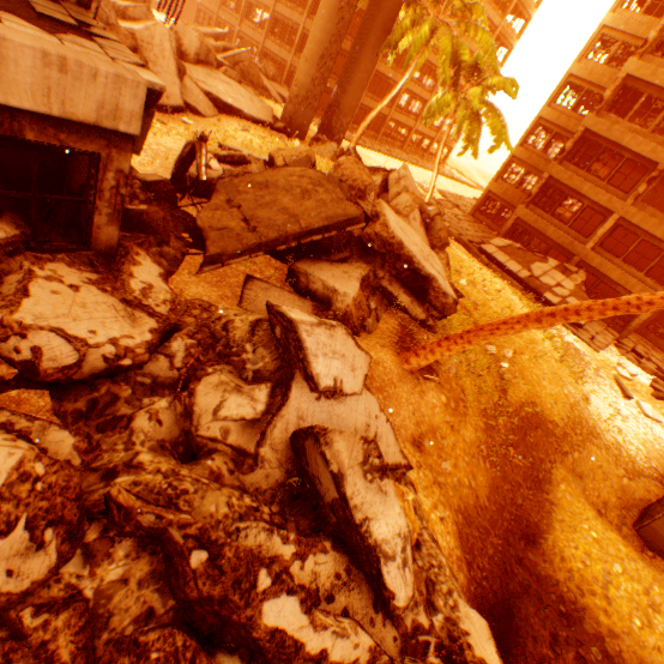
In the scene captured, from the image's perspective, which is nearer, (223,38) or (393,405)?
(393,405)

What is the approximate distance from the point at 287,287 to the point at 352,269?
5.55 ft

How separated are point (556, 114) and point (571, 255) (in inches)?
465

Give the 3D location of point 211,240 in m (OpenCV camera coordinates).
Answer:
(-2.30, -1.75, 7.31)

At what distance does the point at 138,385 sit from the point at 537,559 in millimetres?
10784

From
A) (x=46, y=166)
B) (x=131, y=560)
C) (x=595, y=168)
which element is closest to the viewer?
(x=131, y=560)

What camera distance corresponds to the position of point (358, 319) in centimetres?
857

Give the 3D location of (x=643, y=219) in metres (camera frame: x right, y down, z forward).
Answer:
(17.61, -6.36, 21.61)

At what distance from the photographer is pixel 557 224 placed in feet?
81.0

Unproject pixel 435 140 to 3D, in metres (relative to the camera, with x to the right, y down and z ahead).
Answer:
(12.96, -23.96, 47.72)

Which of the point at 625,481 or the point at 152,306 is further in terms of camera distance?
the point at 625,481

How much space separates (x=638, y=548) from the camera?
40.4 ft

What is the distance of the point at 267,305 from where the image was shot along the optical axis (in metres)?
5.75

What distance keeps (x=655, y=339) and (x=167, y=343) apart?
31.8 metres

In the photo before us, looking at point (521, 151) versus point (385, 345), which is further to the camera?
point (521, 151)

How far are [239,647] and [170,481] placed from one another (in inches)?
60.2

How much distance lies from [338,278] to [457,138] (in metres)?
51.1

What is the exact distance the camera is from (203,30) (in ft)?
95.7

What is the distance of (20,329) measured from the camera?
413 cm

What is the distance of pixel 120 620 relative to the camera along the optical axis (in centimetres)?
294

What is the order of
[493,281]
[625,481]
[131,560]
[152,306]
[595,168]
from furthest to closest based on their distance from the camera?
[595,168]
[493,281]
[625,481]
[152,306]
[131,560]

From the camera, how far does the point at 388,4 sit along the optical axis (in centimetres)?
1956

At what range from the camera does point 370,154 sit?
110ft
